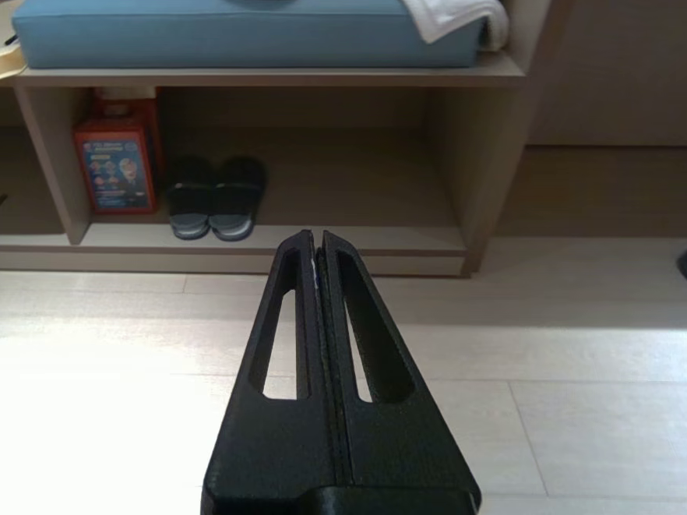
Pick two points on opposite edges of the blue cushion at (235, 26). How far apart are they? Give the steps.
True size: about 69.6 cm
Opposite edges: (14, 26), (482, 26)
Apparent size = 482 - 14 = 468 px
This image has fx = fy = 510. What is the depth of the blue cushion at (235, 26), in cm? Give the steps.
Depth = focal length * true size / apparent size = 510 * 69.6 / 468 = 75.8 cm
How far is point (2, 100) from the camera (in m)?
1.333
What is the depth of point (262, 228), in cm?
105.5
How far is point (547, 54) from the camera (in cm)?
73.4
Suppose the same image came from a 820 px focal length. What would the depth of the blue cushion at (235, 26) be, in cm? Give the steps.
Depth = focal length * true size / apparent size = 820 * 69.6 / 468 = 121.9 cm
